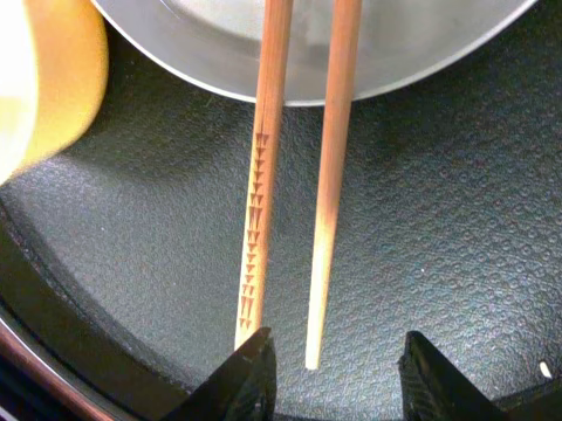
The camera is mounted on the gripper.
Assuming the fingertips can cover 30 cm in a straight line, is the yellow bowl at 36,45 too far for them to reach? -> No
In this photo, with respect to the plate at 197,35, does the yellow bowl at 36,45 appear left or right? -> Left
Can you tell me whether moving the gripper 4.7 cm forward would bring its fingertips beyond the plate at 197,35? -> No
